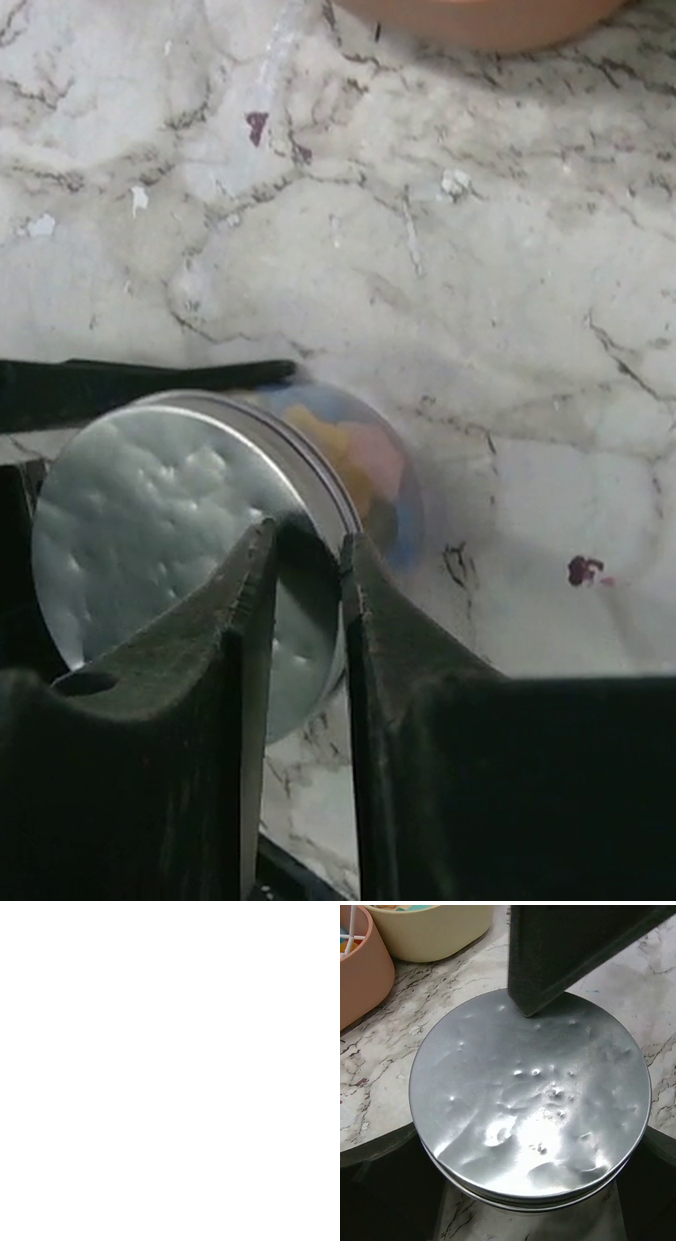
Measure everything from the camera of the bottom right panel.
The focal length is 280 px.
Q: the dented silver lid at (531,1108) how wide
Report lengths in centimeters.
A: 7.8 cm
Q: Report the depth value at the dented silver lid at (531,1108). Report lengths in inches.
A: 3.4 in
